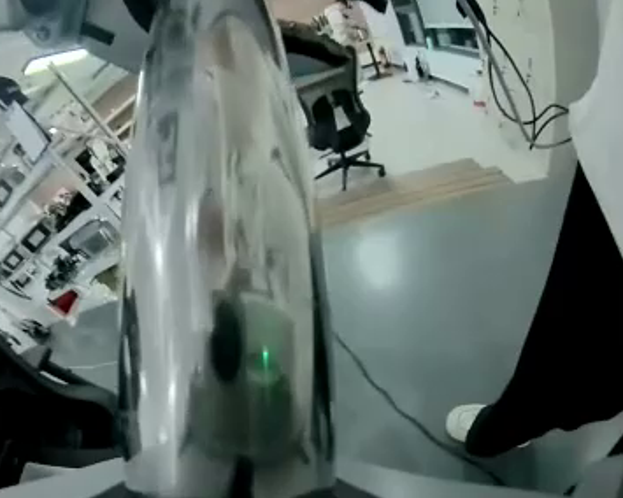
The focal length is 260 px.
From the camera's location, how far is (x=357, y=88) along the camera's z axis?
1.896m

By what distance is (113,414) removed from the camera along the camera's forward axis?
427 millimetres

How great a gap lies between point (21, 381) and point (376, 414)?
101.4 cm

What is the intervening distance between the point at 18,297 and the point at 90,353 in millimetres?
1531

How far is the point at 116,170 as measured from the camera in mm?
1604

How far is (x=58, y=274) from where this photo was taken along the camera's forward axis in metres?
1.693

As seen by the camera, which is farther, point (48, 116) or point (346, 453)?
point (48, 116)

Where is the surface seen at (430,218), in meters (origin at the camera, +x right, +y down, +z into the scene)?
(0.645, -0.179, 1.496)

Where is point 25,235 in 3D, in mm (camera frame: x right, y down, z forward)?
(-2078, -253, 1288)

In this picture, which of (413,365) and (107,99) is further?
(107,99)

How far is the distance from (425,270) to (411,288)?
120 mm

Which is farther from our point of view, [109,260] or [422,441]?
[109,260]

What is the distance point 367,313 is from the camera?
1.123 metres

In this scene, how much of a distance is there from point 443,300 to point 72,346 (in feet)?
8.855

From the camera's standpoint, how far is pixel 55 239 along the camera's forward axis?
1.368 metres

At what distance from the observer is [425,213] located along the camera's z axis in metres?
1.534

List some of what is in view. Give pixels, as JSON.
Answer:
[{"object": "chrome wand tube", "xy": [223, 256]}]

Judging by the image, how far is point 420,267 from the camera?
124.5cm
